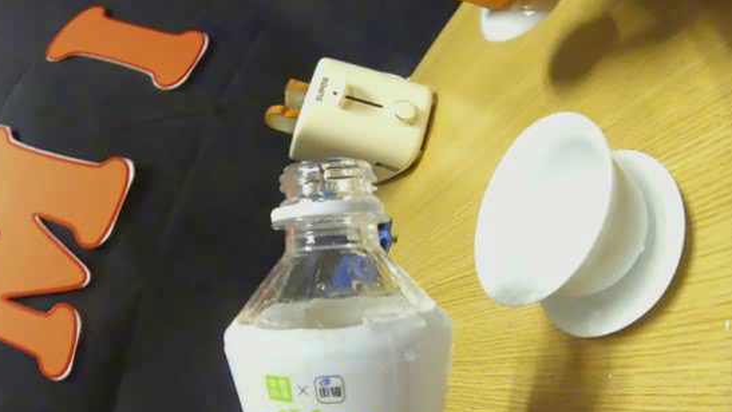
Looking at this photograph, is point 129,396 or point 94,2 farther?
point 94,2

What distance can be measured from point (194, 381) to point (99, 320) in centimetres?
17.8

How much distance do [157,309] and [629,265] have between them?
599 mm

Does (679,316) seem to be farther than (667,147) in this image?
No

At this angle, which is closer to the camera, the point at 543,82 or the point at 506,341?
the point at 506,341

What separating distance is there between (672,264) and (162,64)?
799mm

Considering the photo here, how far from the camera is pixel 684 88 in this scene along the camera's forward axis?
17.1 centimetres

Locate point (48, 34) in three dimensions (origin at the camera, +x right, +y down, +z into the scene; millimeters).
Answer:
(-601, -423, 607)

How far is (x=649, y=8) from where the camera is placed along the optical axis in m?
0.202

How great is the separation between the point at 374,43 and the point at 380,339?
88.9 centimetres

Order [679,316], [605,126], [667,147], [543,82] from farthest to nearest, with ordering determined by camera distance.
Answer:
1. [543,82]
2. [605,126]
3. [667,147]
4. [679,316]

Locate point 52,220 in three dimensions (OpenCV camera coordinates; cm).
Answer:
(-47.3, 0.2, 52.6)

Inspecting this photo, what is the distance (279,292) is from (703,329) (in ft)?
0.512

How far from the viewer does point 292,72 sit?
0.789m

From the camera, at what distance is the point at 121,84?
25.15 inches

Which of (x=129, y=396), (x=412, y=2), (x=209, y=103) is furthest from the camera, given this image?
(x=412, y=2)

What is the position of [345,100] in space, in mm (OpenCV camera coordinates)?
(-22, -143, 494)

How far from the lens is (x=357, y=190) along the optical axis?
0.106 meters

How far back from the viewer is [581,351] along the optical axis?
184mm

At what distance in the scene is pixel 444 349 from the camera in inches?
3.68

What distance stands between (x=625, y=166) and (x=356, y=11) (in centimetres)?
80.9

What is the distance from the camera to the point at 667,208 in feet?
0.496

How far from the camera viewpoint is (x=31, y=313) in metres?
0.467
